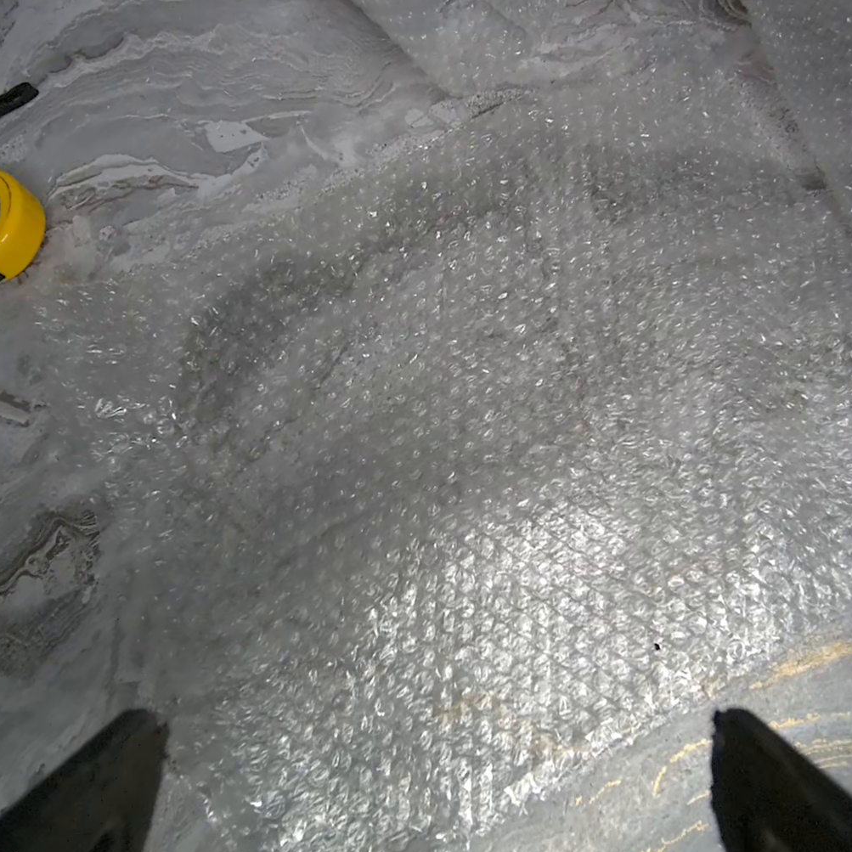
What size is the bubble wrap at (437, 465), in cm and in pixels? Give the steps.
True size ≈ 41.3 cm
Endpoints: (141, 630), (847, 239)
Size in pixels = sqrt((847 - 141)^2 + (630 - 239)^2) = 807 px
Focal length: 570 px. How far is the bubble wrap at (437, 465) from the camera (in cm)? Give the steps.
Distance from the camera = focal length * true size / size in pixels = 570 * 41.3 / 807 = 29.2 cm
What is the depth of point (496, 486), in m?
0.285
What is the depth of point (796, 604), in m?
0.269
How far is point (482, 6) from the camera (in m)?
0.353
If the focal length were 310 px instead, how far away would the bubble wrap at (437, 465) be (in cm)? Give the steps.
Distance from the camera = focal length * true size / size in pixels = 310 * 41.3 / 807 = 15.9 cm
